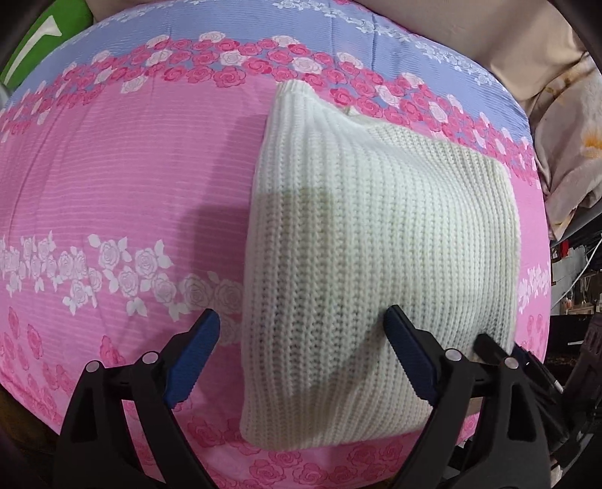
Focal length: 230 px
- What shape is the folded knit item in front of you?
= It is roughly rectangular, with rounded corners.
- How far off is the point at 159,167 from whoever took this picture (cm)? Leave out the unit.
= 15.9
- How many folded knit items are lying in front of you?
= There is one folded knit item.
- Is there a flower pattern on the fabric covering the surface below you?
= Yes, the fabric is printed with flowers.
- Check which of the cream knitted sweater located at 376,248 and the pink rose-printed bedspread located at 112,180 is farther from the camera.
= pink rose-printed bedspread
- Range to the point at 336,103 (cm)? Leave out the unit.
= 20.7
